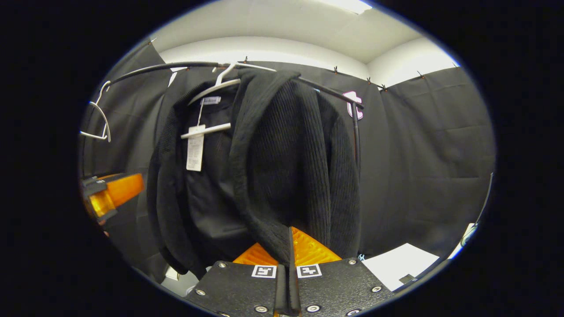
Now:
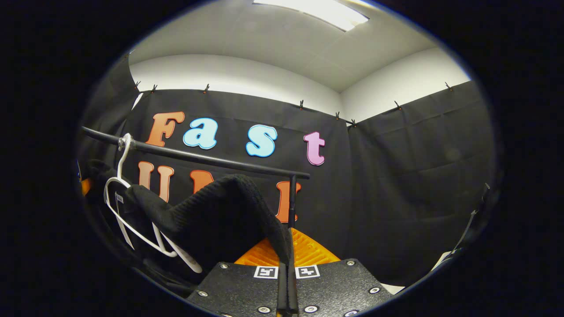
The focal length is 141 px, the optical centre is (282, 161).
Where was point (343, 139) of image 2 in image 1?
[377, 100]
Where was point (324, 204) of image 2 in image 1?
[367, 155]
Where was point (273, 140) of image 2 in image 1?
hidden
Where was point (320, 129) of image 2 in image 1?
[356, 89]
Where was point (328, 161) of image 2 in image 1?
[366, 118]
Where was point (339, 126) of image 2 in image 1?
[372, 89]
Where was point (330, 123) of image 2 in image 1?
[363, 86]
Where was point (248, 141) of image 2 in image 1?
hidden
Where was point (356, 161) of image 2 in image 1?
[391, 121]
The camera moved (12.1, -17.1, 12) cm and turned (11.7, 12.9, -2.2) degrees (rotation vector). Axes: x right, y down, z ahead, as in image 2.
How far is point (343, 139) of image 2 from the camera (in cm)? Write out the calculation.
Match in image 1: (377, 100)
Lens distortion: too large to triangulate
Depth by eye: about 114.7 cm
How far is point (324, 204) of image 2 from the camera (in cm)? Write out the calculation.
Match in image 1: (367, 155)
Lens distortion: too large to triangulate
Depth by eye: about 93.3 cm
